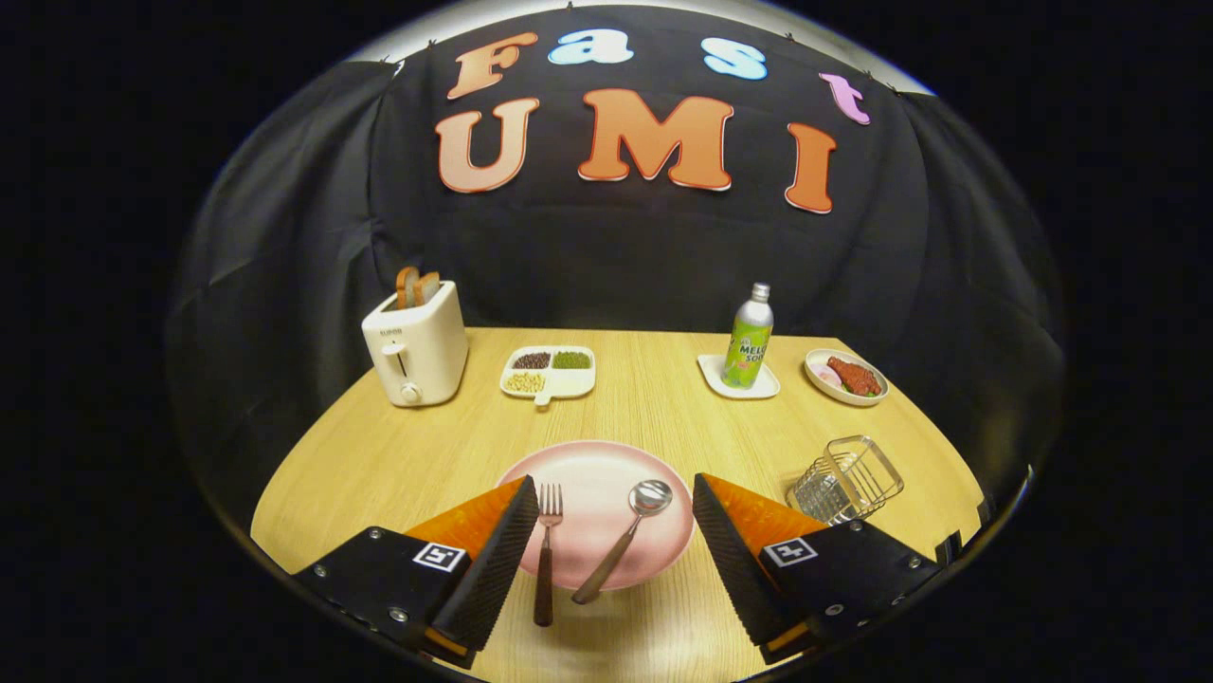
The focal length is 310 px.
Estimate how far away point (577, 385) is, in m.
0.470
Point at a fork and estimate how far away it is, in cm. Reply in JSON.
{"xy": [546, 555], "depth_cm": 21.0}
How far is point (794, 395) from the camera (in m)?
0.466
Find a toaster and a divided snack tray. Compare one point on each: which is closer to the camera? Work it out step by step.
Toaster: at (416, 354), depth ≈ 36.0 cm
Divided snack tray: at (551, 372), depth ≈ 49.6 cm
Compare the depths: 36.0 < 49.6
Closer to the camera: toaster
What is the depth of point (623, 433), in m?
0.393
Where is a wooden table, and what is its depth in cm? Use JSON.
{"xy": [662, 417], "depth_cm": 42.3}
